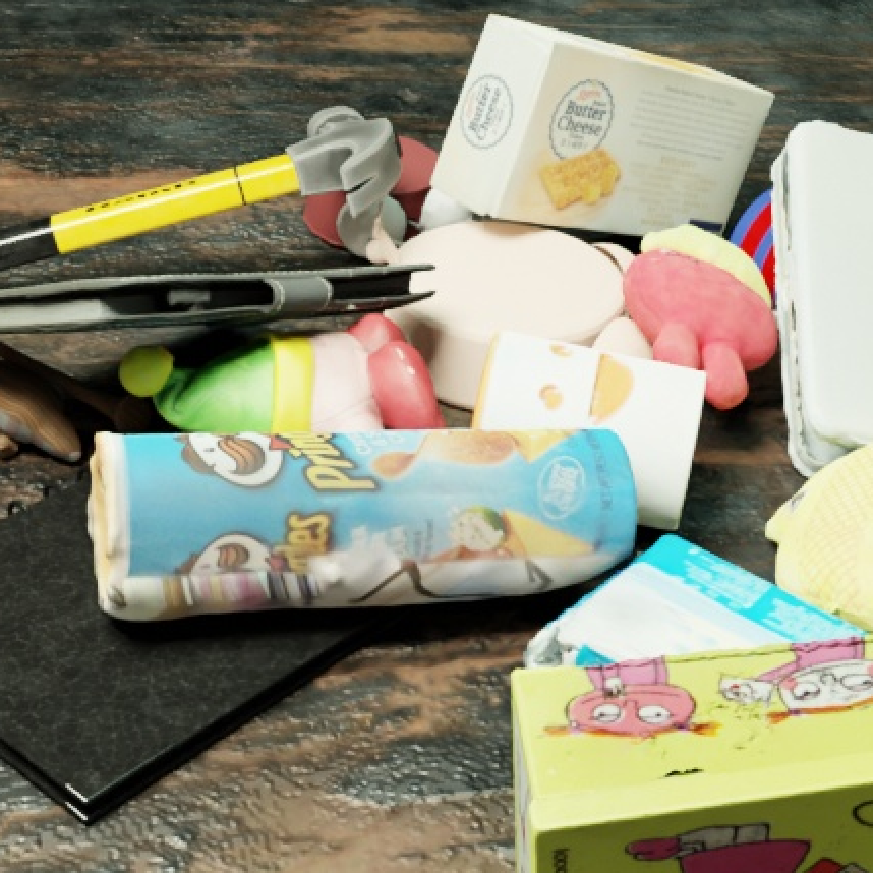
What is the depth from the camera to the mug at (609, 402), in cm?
91.2
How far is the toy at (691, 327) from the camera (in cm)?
98.8
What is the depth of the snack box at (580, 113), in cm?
109.8
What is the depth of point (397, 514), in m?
0.77
